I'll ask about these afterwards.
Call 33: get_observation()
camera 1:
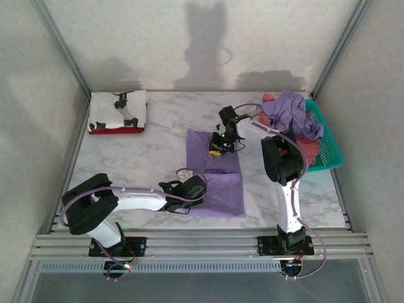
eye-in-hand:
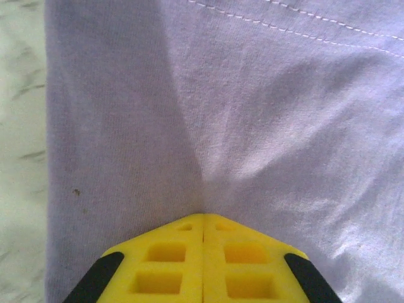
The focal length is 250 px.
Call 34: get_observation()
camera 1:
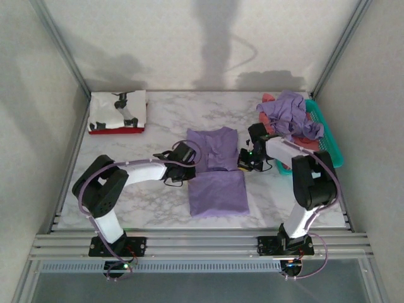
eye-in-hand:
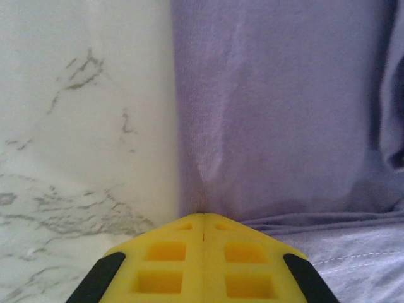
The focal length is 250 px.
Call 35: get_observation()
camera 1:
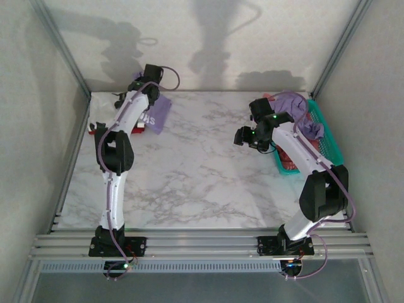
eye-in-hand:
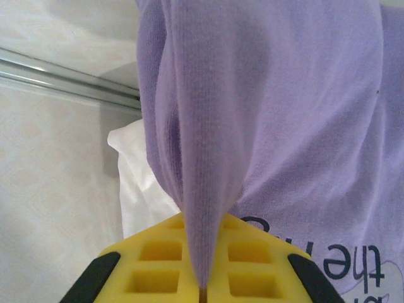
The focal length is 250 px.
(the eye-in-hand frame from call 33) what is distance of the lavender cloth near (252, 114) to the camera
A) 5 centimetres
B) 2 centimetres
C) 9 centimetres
C
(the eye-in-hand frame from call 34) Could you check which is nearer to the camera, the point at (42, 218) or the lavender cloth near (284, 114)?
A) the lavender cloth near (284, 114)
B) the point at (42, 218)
B
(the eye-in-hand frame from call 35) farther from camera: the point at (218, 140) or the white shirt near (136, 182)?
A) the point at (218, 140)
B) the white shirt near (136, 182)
B
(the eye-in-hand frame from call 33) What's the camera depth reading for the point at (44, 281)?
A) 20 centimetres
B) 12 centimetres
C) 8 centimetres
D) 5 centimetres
C
